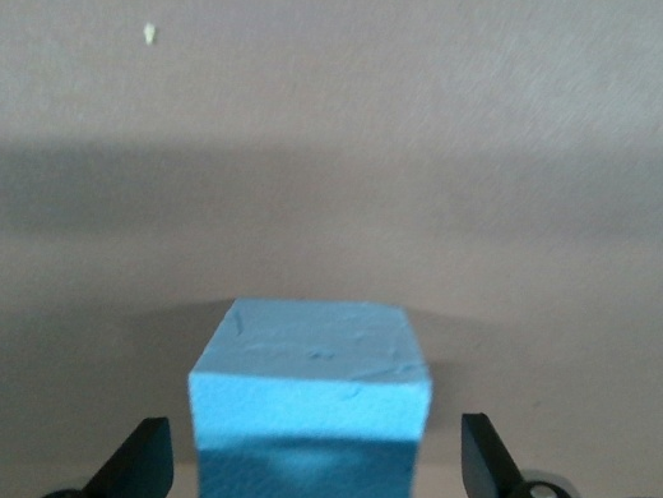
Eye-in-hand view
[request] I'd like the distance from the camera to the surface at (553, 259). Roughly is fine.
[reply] Looking through the camera, the surface at (553, 259) is about 0.17 m away.
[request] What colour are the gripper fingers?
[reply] The gripper fingers are black.
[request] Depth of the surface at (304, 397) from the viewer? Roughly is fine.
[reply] The surface at (304, 397) sits 0.12 m from the camera.
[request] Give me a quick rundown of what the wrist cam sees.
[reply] A foam-like block sits on a plain, greyish-brown surface between two dark gripper fingers. A small pale fleck lies on the surface near the top left, and soft shadows cross the scene.
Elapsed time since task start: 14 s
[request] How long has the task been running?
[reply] The task has been running for 14 s.
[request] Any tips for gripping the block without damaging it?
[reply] Close the fingers gently on its left and right sides, since it looks like soft foam that could dent.
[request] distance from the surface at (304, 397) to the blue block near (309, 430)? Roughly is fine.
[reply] A straight line from the surface at (304, 397) to the blue block near (309, 430) would be 0.01 m long.
